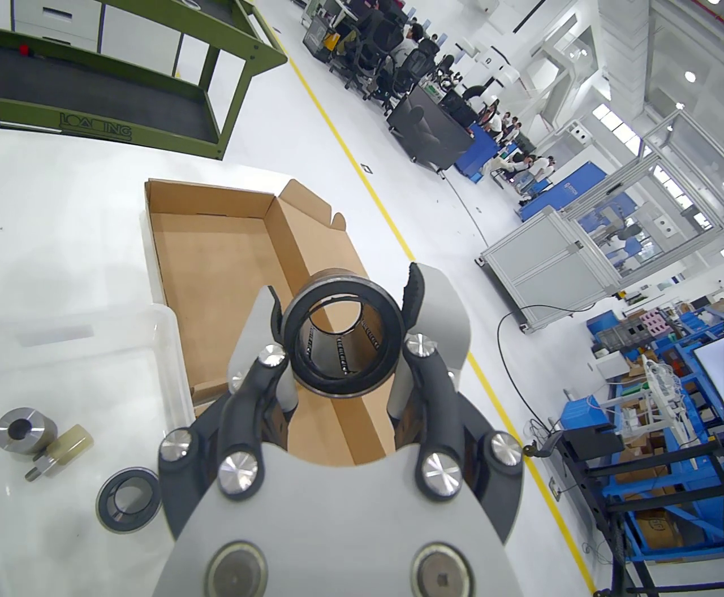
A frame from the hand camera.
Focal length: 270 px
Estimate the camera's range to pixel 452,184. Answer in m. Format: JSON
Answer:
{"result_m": 4.235}
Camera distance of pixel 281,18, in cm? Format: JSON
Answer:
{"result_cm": 383.3}
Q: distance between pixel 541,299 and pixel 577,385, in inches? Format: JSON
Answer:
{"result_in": 43.2}
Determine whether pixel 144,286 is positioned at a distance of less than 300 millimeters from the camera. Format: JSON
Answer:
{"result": false}
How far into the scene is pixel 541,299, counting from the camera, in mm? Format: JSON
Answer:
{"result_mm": 2581}
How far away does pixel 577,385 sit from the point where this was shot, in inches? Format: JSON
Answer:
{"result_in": 108.4}
